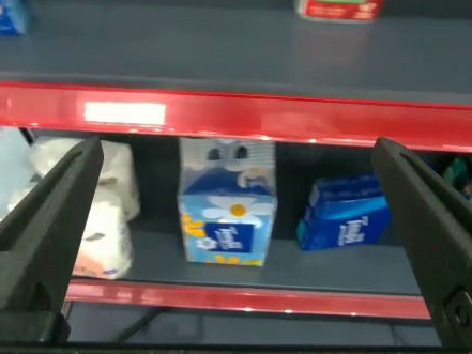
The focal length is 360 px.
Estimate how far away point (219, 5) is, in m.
0.398
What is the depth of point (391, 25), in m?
0.369
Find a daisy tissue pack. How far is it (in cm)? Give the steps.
Position in the image: (227, 187)
Edge pixels: (179, 201), (275, 203)
Size in the image = √((275 − 179)² + (203 − 201)²) = 96 px
Real size ≈ 13.4 cm
Depth = focal length × real size / size in the image = 360 × 13.4 / 96 = 50.2 cm
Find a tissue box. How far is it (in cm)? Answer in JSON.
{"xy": [346, 219], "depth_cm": 58.5}
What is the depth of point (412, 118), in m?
0.292
